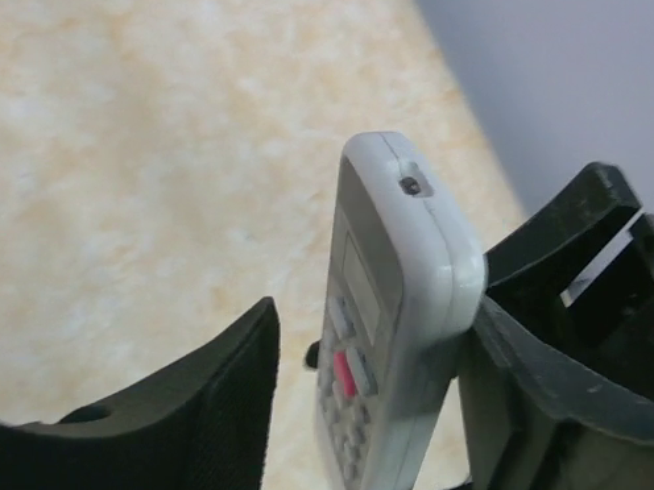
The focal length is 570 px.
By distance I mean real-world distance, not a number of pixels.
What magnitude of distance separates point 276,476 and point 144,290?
0.328 metres

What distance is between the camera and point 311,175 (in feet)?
1.671

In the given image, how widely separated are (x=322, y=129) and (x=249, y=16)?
118 mm

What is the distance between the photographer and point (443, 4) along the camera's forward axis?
694 millimetres

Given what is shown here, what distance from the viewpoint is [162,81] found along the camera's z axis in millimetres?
440

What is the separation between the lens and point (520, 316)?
187 mm

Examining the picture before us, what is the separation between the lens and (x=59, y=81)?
15.43 inches

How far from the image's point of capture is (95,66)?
1.342 ft

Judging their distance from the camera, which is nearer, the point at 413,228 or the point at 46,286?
the point at 413,228

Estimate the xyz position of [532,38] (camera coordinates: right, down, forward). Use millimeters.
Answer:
(246, -248, 659)

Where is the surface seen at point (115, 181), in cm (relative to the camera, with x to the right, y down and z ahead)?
(-14.3, -4.4, 40.0)

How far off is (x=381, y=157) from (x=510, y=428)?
0.199 ft

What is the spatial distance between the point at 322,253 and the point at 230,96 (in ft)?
0.497

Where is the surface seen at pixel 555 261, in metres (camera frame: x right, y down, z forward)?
(0.071, 0.005, 0.172)

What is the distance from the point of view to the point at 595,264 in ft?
0.705

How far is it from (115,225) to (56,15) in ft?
0.499

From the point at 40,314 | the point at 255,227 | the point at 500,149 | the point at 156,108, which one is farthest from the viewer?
the point at 500,149

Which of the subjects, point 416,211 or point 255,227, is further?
point 255,227

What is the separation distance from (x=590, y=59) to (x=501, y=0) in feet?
0.419

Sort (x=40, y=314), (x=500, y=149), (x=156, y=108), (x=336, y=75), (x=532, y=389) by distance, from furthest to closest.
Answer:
(x=500, y=149), (x=336, y=75), (x=156, y=108), (x=40, y=314), (x=532, y=389)

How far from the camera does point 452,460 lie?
0.099 m

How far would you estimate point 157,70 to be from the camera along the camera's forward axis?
43.9 centimetres

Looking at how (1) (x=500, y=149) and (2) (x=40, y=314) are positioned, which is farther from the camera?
(1) (x=500, y=149)
